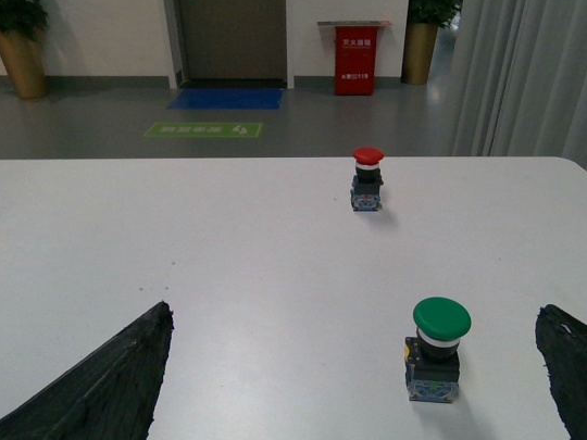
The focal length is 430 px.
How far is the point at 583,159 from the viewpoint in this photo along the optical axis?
0.942 meters

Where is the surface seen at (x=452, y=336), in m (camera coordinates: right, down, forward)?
(0.096, 0.070, 0.257)

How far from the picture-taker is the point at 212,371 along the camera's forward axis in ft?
1.119

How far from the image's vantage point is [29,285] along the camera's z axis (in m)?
0.438

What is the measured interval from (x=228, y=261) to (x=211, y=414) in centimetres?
18.3

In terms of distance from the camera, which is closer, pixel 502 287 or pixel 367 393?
pixel 367 393

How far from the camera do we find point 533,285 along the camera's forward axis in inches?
16.76

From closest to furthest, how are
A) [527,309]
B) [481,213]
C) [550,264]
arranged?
1. [527,309]
2. [550,264]
3. [481,213]

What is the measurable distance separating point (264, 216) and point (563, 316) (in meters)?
0.461

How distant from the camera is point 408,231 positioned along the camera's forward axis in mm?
504

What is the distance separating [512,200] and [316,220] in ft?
0.893

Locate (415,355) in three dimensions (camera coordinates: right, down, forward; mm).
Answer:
(84, 93, 293)

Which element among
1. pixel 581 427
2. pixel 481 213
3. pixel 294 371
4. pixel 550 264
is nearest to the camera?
pixel 581 427

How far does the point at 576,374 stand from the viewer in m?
0.083

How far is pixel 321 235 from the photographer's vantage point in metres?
0.502

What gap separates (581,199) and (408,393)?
436 millimetres

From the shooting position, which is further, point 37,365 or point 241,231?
point 241,231

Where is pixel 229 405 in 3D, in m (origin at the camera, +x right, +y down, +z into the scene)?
(-0.046, 0.135, 0.314)

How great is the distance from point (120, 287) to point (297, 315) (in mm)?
180

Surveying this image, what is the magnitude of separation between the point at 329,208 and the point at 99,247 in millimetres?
274

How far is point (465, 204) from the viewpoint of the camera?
1.830 feet

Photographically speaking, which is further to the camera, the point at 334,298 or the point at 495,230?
the point at 495,230

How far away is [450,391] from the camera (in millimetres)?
297
